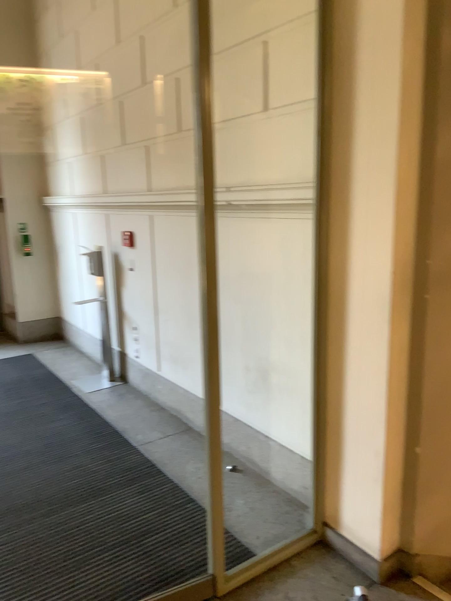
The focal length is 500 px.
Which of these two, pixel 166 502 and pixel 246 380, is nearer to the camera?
pixel 166 502

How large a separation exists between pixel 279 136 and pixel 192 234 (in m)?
1.21

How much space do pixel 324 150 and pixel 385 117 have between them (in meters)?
0.30

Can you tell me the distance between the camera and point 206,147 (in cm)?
313

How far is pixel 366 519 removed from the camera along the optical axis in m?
2.34

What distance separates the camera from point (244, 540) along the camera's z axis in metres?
2.54

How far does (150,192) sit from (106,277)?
1.10 m

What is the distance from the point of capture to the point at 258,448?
10.3ft

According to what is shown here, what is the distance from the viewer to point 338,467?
2.49 m

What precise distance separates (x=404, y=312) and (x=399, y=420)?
508 mm

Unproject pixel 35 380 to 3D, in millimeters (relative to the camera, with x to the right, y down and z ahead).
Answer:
(-1865, 852, 4918)

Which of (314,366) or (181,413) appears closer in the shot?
(314,366)

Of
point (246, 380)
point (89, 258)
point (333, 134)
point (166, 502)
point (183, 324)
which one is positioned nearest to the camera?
point (333, 134)

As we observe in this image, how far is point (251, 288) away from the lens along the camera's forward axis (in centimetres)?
303

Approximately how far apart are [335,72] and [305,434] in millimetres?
1864

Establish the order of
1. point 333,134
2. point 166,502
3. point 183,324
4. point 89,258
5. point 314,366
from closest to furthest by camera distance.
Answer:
point 333,134
point 314,366
point 166,502
point 183,324
point 89,258

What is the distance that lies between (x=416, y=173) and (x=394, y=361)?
2.64 feet

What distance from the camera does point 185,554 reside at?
2.51 m

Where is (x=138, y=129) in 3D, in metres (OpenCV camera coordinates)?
(-0.66, -1.27, 3.84)

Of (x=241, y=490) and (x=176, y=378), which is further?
(x=176, y=378)

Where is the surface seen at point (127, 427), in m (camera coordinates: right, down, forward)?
(-0.77, 1.05, 3.92)

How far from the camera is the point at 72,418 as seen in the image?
4094mm

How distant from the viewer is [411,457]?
232 cm
